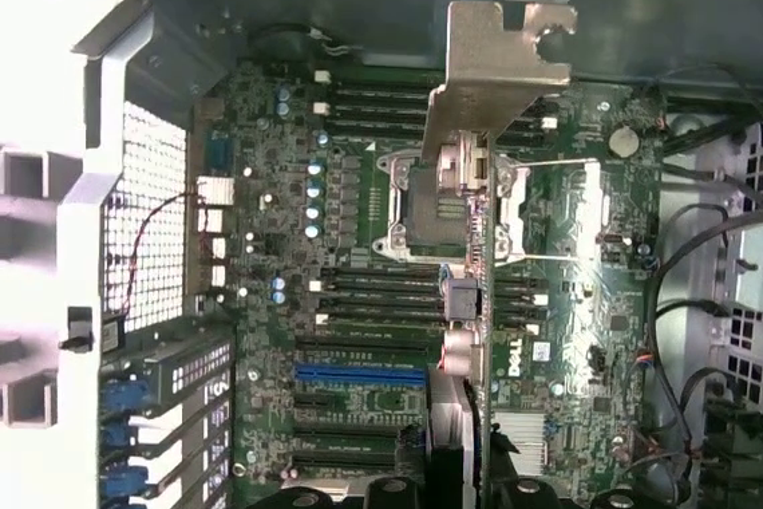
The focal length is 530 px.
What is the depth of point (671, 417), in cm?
37.4
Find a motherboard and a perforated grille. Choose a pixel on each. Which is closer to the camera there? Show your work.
Motherboard: at (343, 233), depth ≈ 35.4 cm
Perforated grille: at (153, 165), depth ≈ 27.5 cm
Compare the depths: 27.5 < 35.4
Closer: perforated grille
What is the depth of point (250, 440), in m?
0.367
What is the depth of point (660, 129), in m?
0.346
